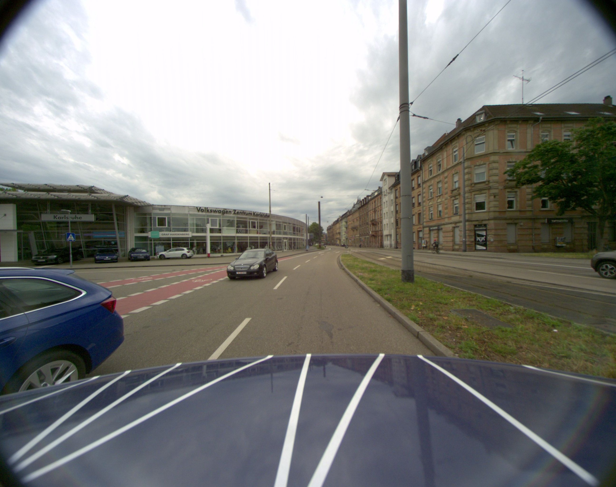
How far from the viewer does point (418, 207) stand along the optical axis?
128 ft

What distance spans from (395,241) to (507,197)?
25.4 metres

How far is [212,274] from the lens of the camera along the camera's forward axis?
1369 centimetres

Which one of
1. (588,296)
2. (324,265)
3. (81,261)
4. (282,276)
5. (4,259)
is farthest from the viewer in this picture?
(4,259)

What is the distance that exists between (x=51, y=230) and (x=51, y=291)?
38.3m

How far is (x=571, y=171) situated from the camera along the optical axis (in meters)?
16.1

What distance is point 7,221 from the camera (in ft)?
74.9

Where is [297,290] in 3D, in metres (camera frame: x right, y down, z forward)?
(-0.42, 1.62, 7.93)

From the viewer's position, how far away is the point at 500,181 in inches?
986

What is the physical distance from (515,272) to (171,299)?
15936 millimetres

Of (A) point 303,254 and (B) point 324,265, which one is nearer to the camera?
(B) point 324,265

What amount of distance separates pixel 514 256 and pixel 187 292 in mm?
27707

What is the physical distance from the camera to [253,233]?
120 ft

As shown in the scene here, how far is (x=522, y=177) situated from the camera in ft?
66.7

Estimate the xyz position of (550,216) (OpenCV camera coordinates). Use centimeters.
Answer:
(2797, -335, 2512)

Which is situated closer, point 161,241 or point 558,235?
point 558,235

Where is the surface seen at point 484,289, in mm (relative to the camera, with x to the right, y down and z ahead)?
(5921, 1472, 7296)

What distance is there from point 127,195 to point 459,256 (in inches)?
1426

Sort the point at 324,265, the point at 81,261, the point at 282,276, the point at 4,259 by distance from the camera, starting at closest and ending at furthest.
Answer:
the point at 282,276, the point at 324,265, the point at 81,261, the point at 4,259

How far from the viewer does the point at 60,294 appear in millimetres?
2330

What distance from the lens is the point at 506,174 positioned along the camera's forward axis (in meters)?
25.1

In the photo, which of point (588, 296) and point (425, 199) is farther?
point (425, 199)

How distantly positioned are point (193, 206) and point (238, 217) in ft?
21.6
